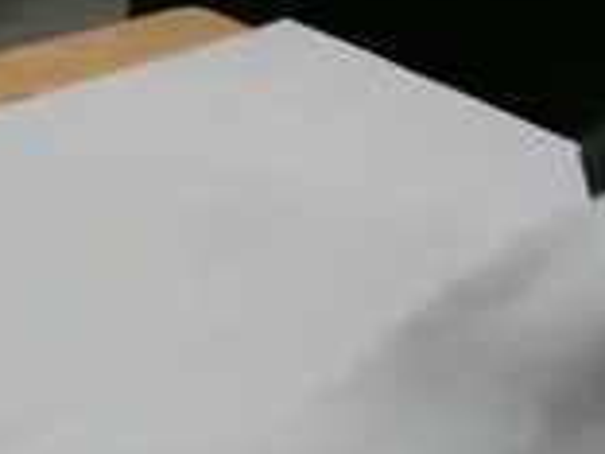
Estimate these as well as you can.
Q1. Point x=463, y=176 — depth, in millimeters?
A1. about 531mm

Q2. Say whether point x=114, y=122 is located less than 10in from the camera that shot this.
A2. no

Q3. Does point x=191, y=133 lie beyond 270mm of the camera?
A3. yes

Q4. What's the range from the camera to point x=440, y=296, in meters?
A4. about 0.422m

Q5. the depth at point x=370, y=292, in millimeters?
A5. about 412mm

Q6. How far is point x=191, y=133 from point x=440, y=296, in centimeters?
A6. about 18.7cm

